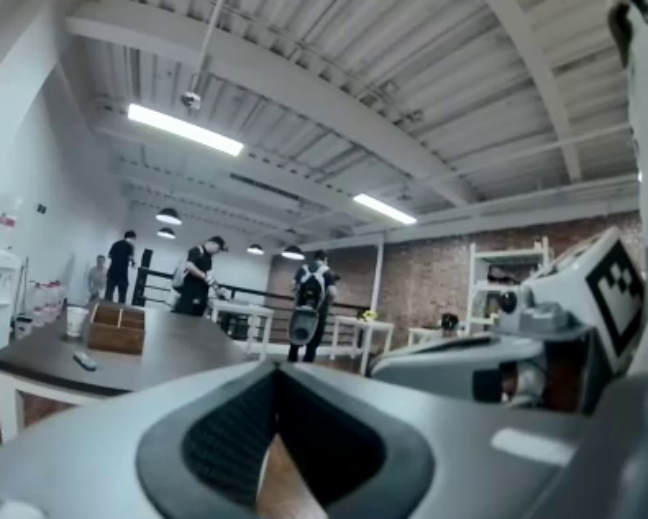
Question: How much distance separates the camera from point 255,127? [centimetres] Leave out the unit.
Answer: 261.8

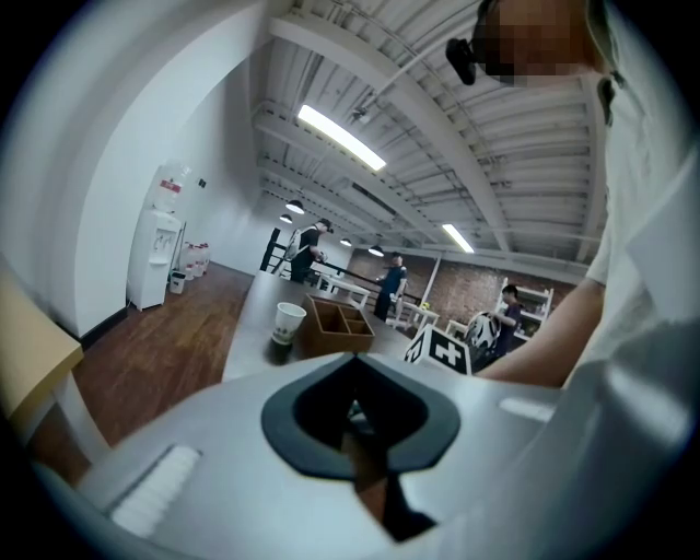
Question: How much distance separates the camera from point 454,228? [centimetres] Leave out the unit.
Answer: 250.9

